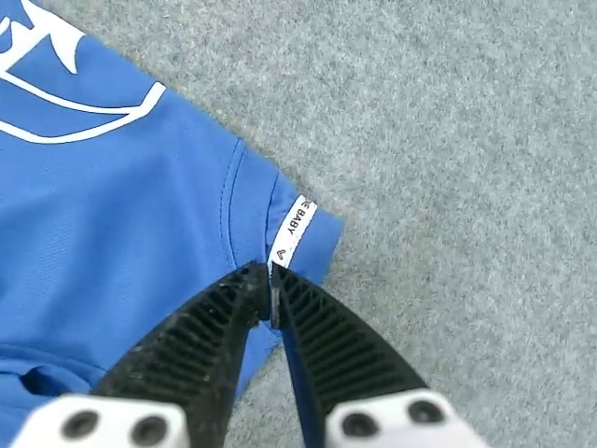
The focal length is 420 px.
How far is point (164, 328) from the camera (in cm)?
10.0
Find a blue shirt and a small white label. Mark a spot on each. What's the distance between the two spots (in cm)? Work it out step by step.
Blue shirt: at (113, 204), depth: about 19.2 cm
Small white label: at (292, 231), depth: about 20.1 cm
Difference across the image: about 8.2 cm
Depth difference = 20.1 - 19.2 = 0.9 cm
Straight-line distance = sqrt(difference across the image^2 + depth difference^2) = sqrt(8.2^2 + 0.9^2) = 8.2 cm
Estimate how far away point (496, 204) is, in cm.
28.0
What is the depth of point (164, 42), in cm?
21.7
